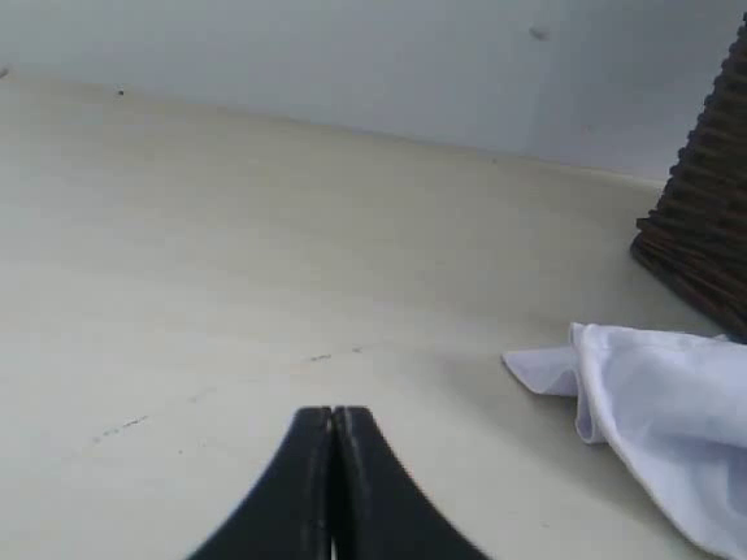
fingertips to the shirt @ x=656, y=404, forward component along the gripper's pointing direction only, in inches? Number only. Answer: 7.5
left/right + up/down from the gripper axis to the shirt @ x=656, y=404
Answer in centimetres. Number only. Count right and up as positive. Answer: (+16.8, -10.4)
